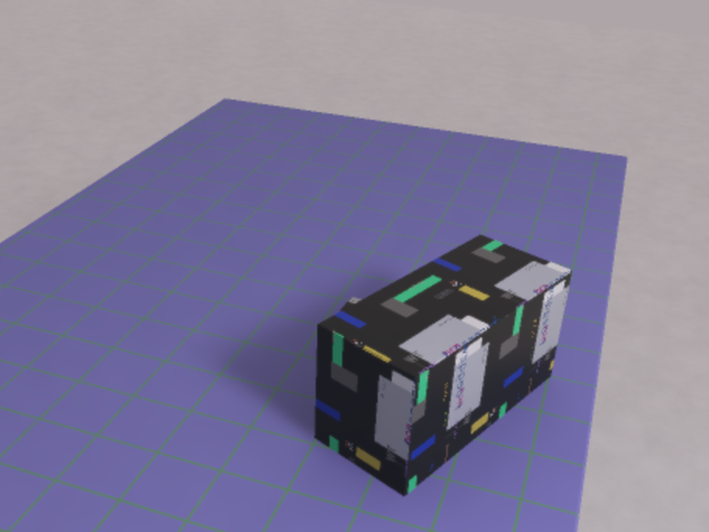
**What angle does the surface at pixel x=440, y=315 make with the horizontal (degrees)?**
0

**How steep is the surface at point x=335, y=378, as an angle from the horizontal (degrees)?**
90

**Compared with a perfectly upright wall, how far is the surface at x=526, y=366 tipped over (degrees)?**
0

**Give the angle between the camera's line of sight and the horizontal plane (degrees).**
29

